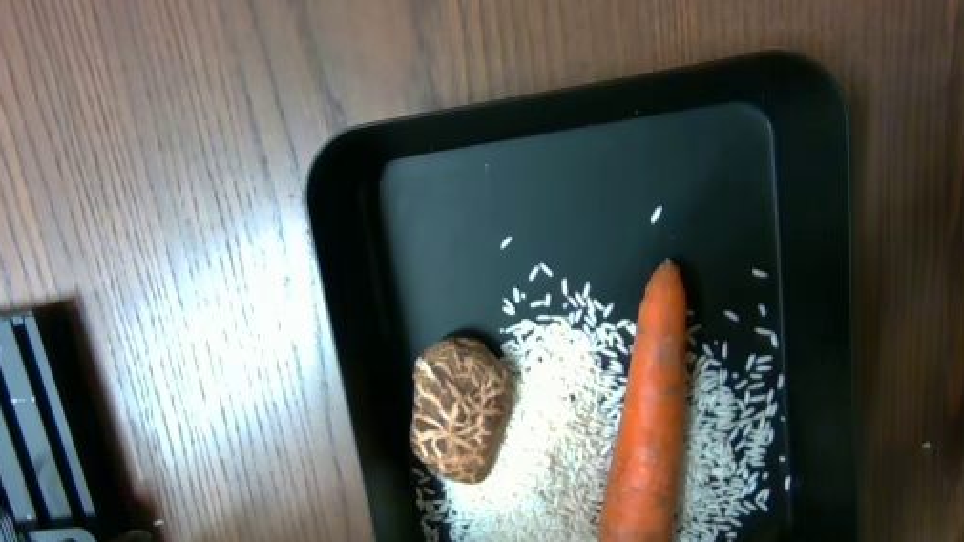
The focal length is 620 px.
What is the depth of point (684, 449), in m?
0.269
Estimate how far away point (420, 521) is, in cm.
29.6
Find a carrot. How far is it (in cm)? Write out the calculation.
Location: (642, 483)
Endpoints: (622, 421), (682, 431)
Apparent span = √((682 - 622)² + (431 - 421)²) = 61 px
Physical span ≈ 2.4 cm
Distance from the camera = focal length · physical span / apparent span = 620 · 2.4 / 61 = 24.4 cm
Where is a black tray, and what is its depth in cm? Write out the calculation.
Location: (711, 142)
Endpoints: (356, 436), (849, 349)
Apparent span = √((849 - 356)² + (436 - 349)²) = 501 px
Physical span ≈ 18.9 cm
Distance from the camera = focal length · physical span / apparent span = 620 · 18.9 / 501 = 23.4 cm
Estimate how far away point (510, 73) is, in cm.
24.6
